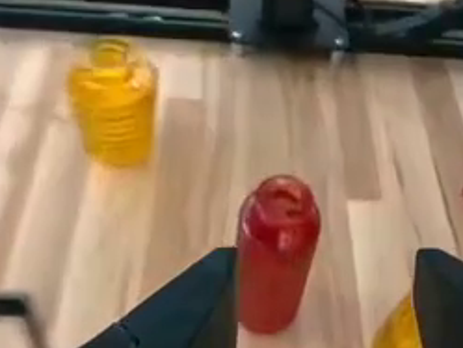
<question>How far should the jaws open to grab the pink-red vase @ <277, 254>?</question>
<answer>roughly 4.6 cm</answer>
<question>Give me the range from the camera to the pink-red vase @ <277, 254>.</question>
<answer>roughly 35.7 cm</answer>
